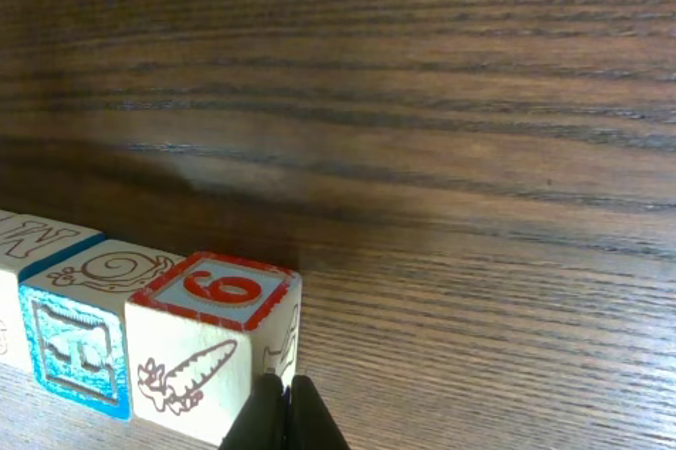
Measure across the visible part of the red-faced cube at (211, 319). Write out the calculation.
Actual span ≈ 4.2 cm
Opposite edges: (202, 439), (217, 254)
Span in the image = √((217 − 202)² + (439 − 254)²) = 186 px
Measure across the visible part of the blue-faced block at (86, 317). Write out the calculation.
Actual span ≈ 4.1 cm
Opposite edges: (61, 395), (111, 240)
Span in the image = √((111 − 61)² + (395 − 240)²) = 163 px
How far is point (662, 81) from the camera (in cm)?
7.5
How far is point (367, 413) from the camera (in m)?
0.12
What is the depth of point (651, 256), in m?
0.08
